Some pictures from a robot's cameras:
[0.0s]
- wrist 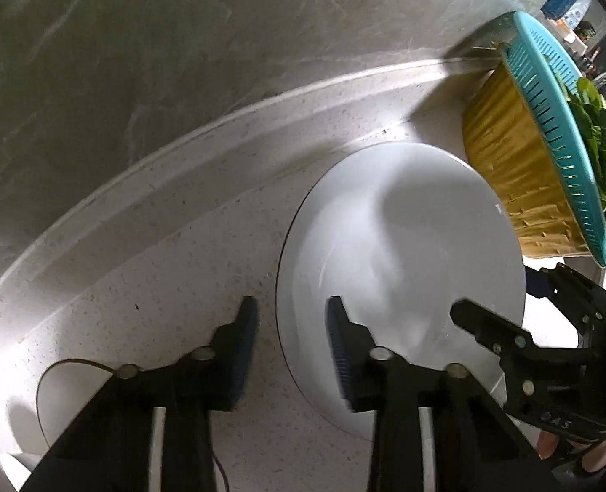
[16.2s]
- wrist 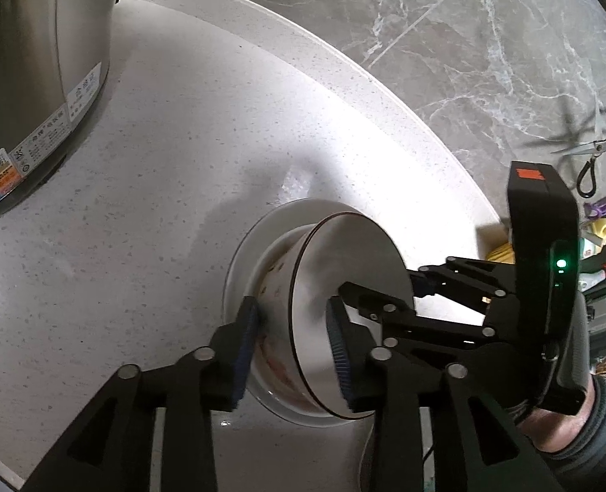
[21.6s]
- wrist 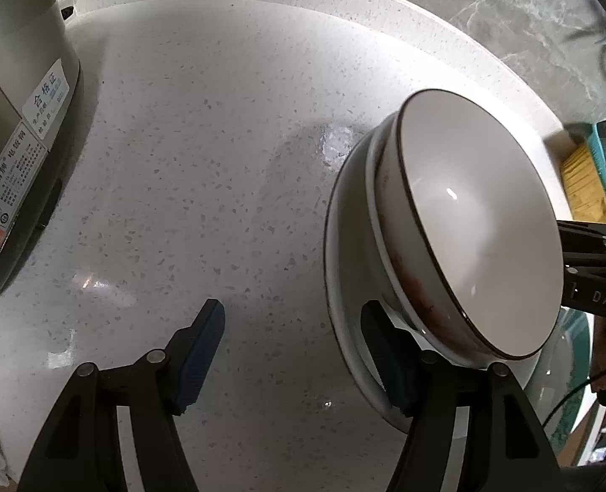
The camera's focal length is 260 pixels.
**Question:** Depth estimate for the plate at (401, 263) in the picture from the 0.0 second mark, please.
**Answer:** 19.0 centimeters or so.

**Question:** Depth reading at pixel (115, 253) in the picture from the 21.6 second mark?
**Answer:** Estimated at 14.2 centimeters.

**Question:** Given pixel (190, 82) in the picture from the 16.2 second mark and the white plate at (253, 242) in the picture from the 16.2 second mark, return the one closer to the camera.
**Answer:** The white plate at (253, 242) in the picture from the 16.2 second mark.

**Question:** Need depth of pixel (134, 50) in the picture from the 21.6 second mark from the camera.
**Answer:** Maybe 18.8 centimeters.

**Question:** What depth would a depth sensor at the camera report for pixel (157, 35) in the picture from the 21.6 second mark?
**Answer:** Estimated at 20.0 centimeters.

